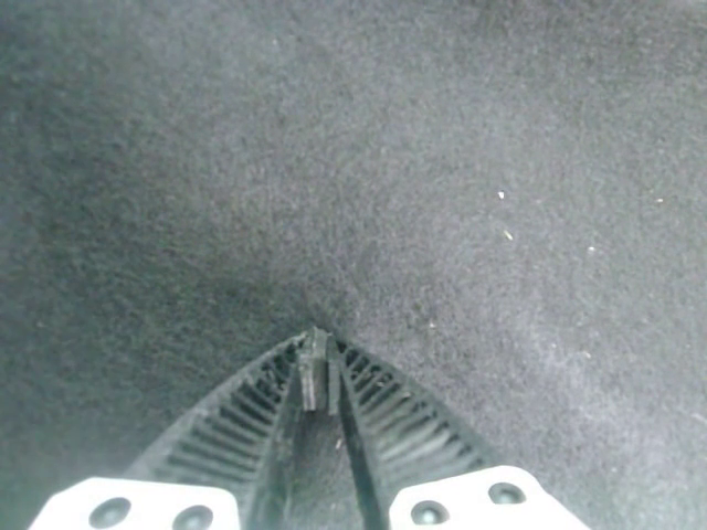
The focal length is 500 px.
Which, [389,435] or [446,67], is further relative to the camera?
[446,67]

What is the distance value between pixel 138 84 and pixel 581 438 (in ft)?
0.466

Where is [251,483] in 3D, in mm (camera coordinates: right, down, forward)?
(-15, 35, 78)

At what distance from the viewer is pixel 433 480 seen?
7.7 cm

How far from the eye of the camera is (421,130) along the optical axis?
13.0 centimetres

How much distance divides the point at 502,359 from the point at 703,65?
3.91 inches

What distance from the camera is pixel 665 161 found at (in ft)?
0.452

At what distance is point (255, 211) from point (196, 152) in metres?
0.019

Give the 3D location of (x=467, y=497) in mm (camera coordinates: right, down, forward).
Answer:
(17, 33, 70)

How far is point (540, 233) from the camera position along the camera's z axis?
134 mm

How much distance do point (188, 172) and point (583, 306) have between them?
0.107m

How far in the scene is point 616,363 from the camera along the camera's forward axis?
0.444 ft

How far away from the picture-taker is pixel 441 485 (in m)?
0.072

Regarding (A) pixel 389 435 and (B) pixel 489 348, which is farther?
(B) pixel 489 348

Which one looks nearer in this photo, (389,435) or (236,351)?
(389,435)

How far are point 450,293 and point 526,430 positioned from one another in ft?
0.135

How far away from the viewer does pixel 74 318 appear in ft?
0.376

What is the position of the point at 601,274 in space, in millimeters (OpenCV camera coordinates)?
(68, 5, 135)

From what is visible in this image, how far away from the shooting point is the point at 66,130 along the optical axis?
11.6cm

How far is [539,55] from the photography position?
5.26 inches

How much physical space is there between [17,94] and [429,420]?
0.374 feet
